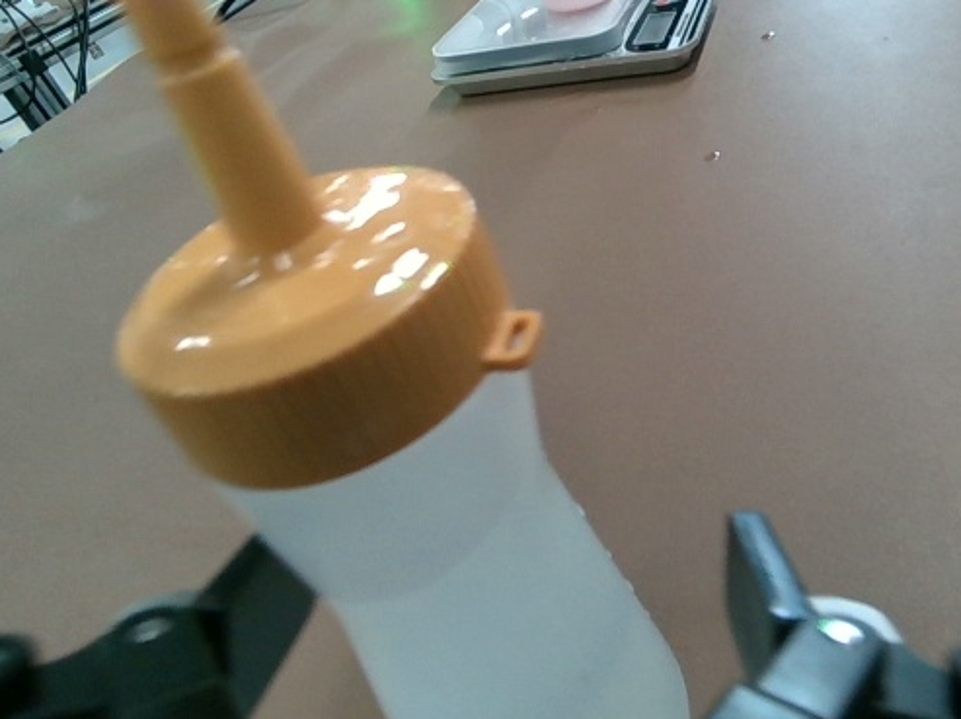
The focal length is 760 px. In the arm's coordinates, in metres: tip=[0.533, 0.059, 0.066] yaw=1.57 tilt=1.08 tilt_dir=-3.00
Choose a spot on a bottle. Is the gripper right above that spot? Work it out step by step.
Bottle: pixel (437, 546)
Spot straight below the gripper: (526, 530)
Offset right in the picture ≈ -0.002 m
Offset up in the picture ≈ -0.028 m
Picture right, in the arm's axes = (cos(yaw), sin(yaw)) = (cos(1.57), sin(1.57)) = (0.001, 1.000)
Picture up, in the arm's axes = (-sin(yaw), cos(yaw)) = (-1.000, 0.001)
Move = offset right × picture right + offset up × picture up = -0.002 × (0.001, 1.000) + (-0.028) × (-1.000, 0.001) = (0.028, -0.002) m
Target = tip + move = (0.533, 0.059) + (0.028, -0.002) = (0.561, 0.057) m
Length of the move = √(0.028² + (-0.002)²) = 0.028 m
Lined up (within 0.02 m)? 0.028 ≥ 0.02, so no
